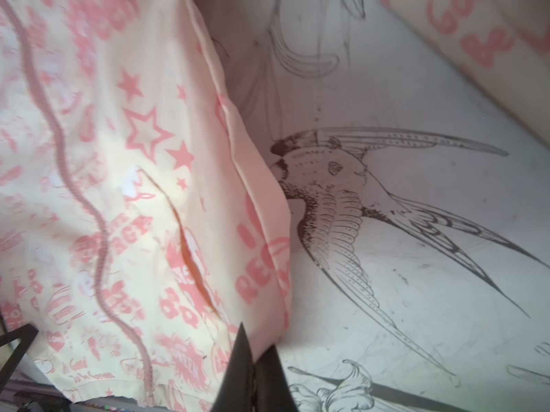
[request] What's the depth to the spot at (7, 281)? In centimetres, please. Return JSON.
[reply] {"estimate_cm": 25.7}
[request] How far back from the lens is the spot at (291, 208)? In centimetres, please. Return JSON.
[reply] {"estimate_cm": 14.9}
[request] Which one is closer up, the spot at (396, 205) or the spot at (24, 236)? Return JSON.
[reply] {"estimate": "spot at (396, 205)"}
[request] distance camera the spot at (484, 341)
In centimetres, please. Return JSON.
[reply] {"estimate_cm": 13.0}
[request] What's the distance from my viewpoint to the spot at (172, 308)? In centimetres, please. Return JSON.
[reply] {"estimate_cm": 17.9}
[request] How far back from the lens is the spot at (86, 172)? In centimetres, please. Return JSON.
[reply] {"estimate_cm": 17.2}
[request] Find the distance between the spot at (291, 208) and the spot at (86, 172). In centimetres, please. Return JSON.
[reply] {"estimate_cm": 16.5}
